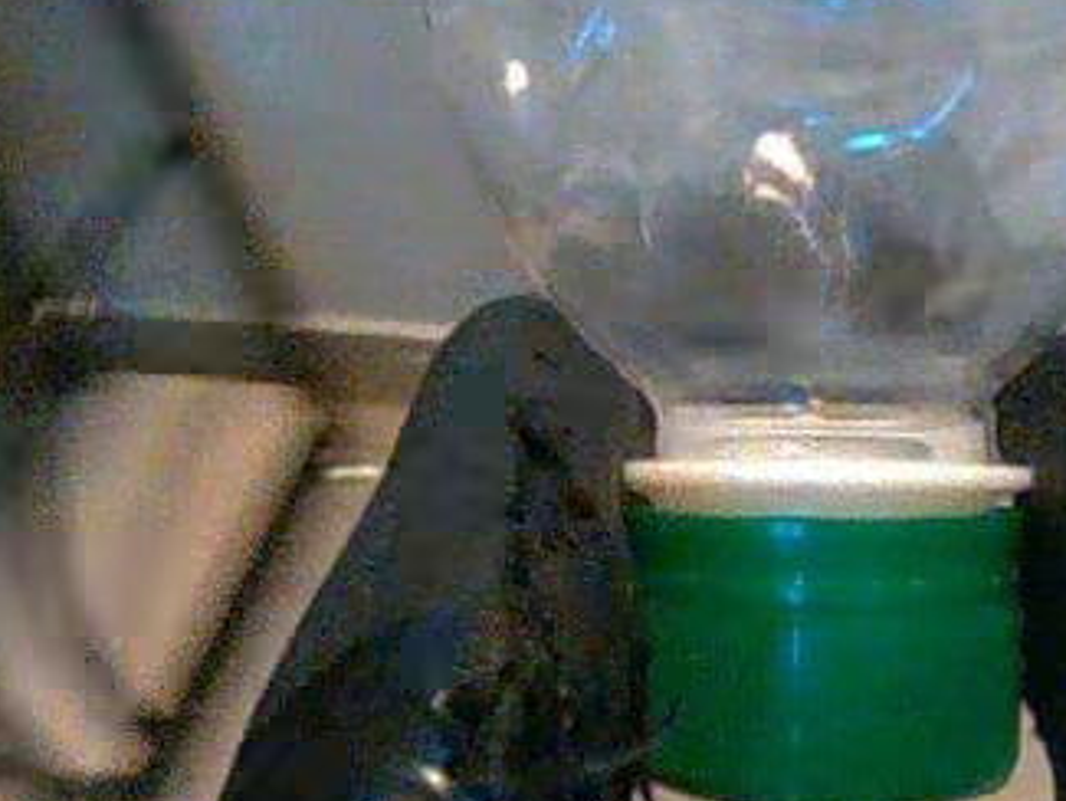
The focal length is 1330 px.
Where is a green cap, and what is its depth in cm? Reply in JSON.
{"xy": [834, 661], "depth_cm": 7.4}
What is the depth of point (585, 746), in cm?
6.5
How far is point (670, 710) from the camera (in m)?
0.076
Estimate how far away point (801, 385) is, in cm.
8.2
